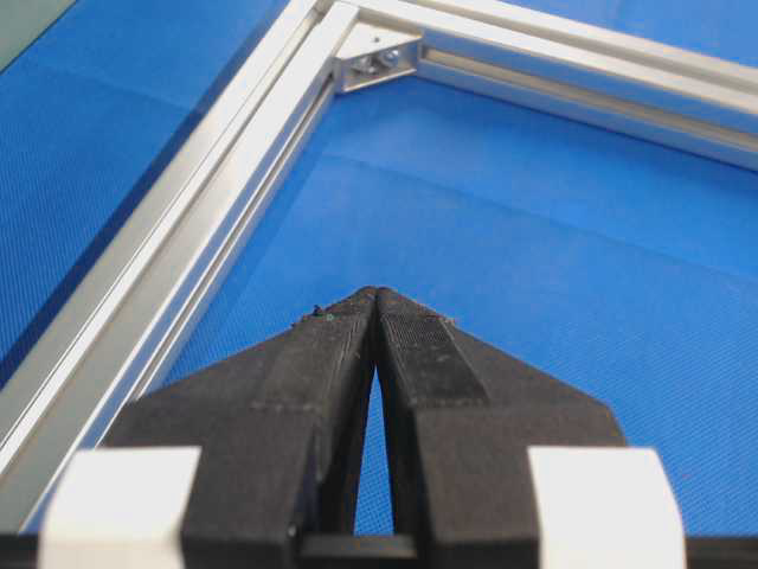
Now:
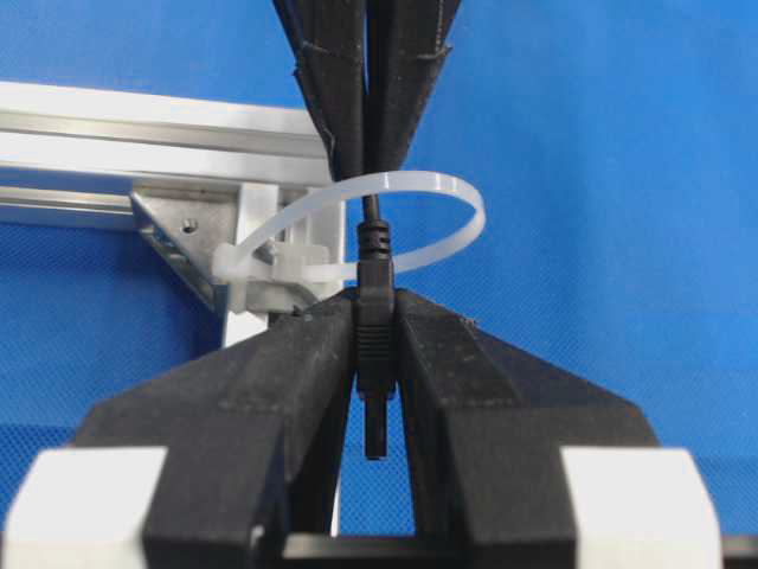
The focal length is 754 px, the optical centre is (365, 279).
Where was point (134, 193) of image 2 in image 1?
out of view
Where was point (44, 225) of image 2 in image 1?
[721, 159]
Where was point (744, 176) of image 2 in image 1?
out of view
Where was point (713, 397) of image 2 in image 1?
out of view
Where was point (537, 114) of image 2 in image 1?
out of view
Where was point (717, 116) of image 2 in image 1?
out of view
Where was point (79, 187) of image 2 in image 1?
out of view
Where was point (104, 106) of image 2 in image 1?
out of view
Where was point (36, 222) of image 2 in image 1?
[717, 155]
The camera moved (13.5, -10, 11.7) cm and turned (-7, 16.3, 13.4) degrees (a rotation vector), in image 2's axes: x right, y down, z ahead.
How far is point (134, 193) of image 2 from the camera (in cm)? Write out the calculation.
Match in image 1: out of view, so can't triangulate
Estimated depth ≈ 20.9 cm
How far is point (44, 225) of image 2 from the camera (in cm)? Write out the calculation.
Match in image 1: (721, 159)
Lens distortion: small
With the camera's turn undone = (721, 159) rotated by (7, -16.3, -13.4) degrees = (448, 24)
Parallax in x = 448 - 44 = 404 px
Pixels from centre = 448 - 365 = 83 px
Depth = (focal length × move right - pixels from centre × move ahead) / parallax = (754 × 13.5 - 83 × 11.7) / 404 = (10179 - 971.1) / 404 = 9207.9 / 404 = 22.8 cm
